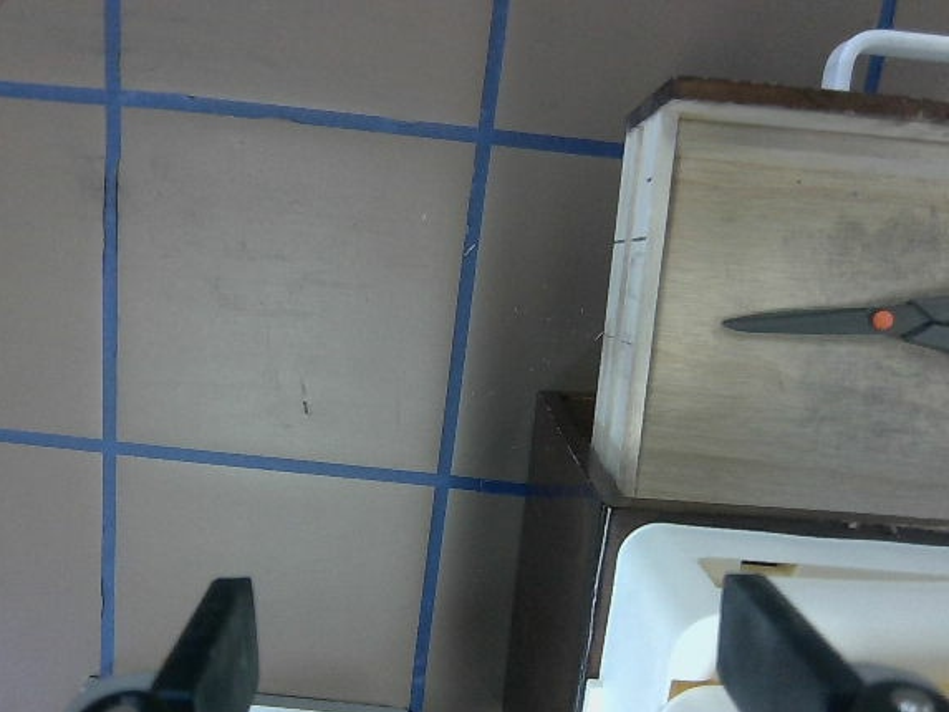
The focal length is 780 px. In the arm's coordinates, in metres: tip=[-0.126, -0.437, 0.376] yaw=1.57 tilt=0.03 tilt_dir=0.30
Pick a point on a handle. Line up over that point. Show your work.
Handle: at (910, 45)
Where the gripper would land: (455, 320)
Gap right in the picture ≈ 0.205 m
Gap up in the picture ≈ 0.142 m
Picture right, in the arm's axes = (cos(yaw), sin(yaw)) = (cos(1.57), sin(1.57)) = (0.001, 1.000)
Picture up, in the arm's axes = (-sin(yaw), cos(yaw)) = (-1.000, 0.001)
Move = gap right × picture right + gap up × picture up = 0.205 × (0.001, 1.000) + 0.142 × (-1.000, 0.001) = (-0.142, 0.205) m
New position = tip + move = (-0.126, -0.437) + (-0.142, 0.205) = (-0.268, -0.232) m
Length of the move = √((-0.142)² + 0.205²) = 0.249 m
Lined up before the move (within 0.02 m)? 0.249 ≥ 0.02, so no
